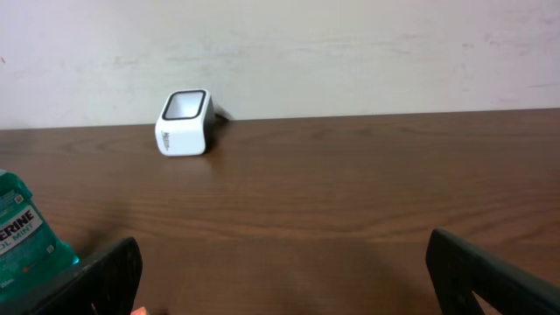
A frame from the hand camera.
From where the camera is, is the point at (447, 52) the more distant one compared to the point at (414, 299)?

Yep.

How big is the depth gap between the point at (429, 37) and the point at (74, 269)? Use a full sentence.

The difference in camera distance, the point at (429, 37) minus the point at (74, 269), is 42.9 centimeters.

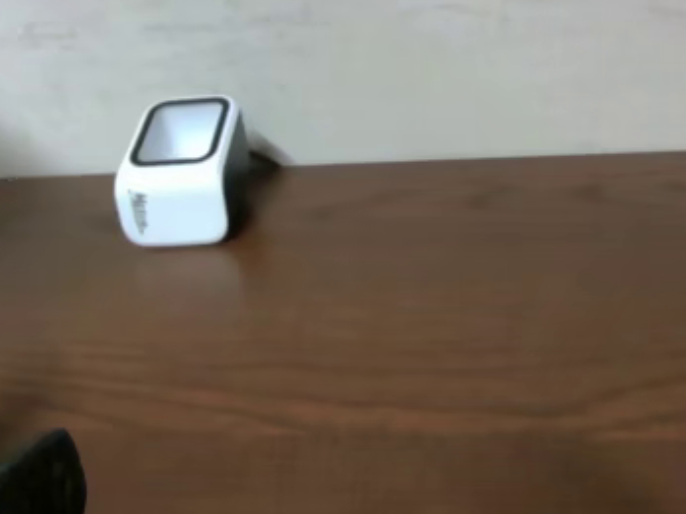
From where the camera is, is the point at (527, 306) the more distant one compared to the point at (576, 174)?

Nope.

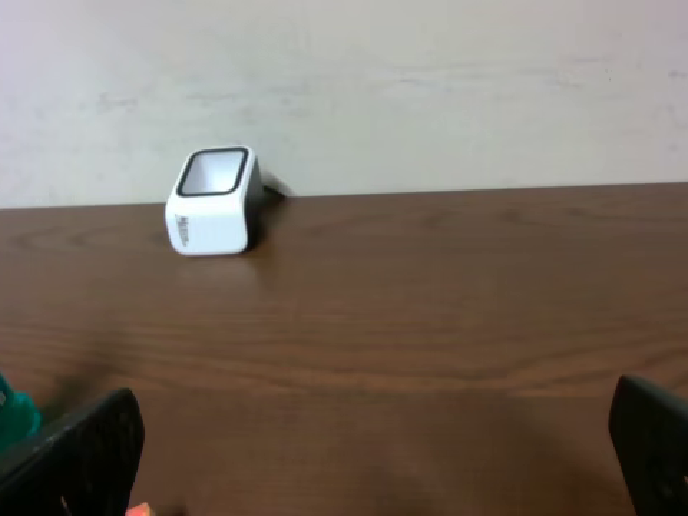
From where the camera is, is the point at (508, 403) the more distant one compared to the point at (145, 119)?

Nope.

